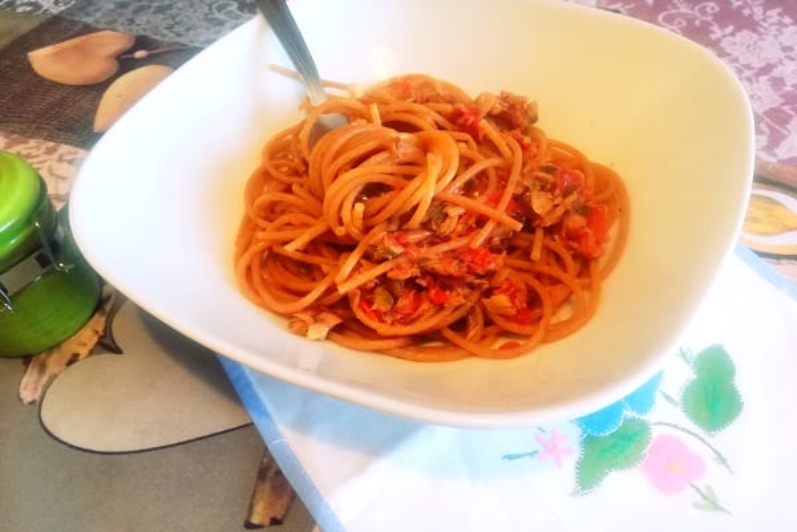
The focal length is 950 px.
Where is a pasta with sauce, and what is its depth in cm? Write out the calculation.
Location: (431, 226)
Opposite edges: (242, 220), (627, 231)
Size in the image = sqrt((627 - 242)**2 + (231 - 220)**2) = 385 px
Real size ~ 14.0 cm
Distance from the camera = focal length * real size / size in the image = 950 * 14.0 / 385 = 34.5 cm
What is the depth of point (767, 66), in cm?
46.0
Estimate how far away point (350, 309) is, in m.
0.34
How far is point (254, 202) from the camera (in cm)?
36.5
